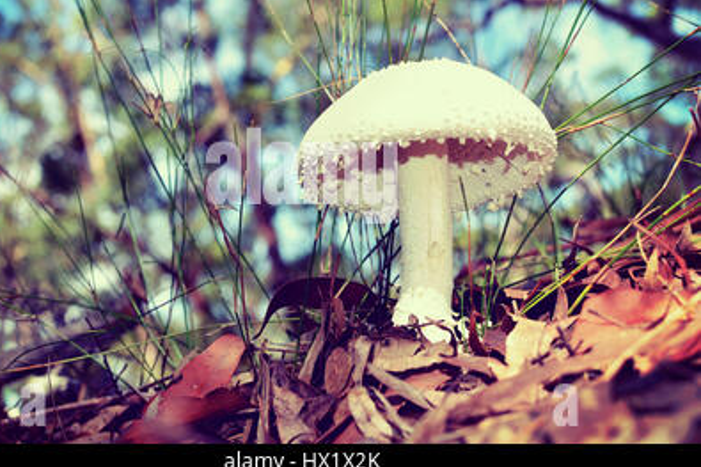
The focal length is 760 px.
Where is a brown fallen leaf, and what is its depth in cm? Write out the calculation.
Pixel: (194, 395)
Edges: (135, 443), (244, 348)
Size in pixels = sqrt((244 - 135)^2 + (443 - 348)^2) = 145 px
True size: about 4.7 cm
Distance = focal length * true size / size in pixels = 760 * 4.7 / 145 = 24.6 cm
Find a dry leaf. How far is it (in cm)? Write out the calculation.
Pixel: (409, 354)
Edges: (373, 357), (453, 352)
Size in pixels = sqrt((453 - 373)^2 + (357 - 352)^2) = 80 px
True size: about 2.8 cm
Distance = focal length * true size / size in pixels = 760 * 2.8 / 80 = 26.6 cm
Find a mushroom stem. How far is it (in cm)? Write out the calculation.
Pixel: (425, 244)
Edges: (425, 155), (430, 340)
Size in pixels = sqrt((430 - 425)^2 + (340 - 155)^2) = 185 px
True size: about 7.8 cm
Distance = focal length * true size / size in pixels = 760 * 7.8 / 185 = 32.0 cm
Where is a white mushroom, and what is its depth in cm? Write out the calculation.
Pixel: (426, 166)
Edges: (394, 322), (465, 66)
Size in pixels = sqrt((465 - 394)^2 + (322 - 66)^2) = 266 px
True size: about 10.8 cm
Distance = focal length * true size / size in pixels = 760 * 10.8 / 266 = 30.9 cm
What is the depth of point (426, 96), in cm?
28.5
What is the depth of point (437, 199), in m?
0.329
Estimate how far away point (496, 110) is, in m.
0.280
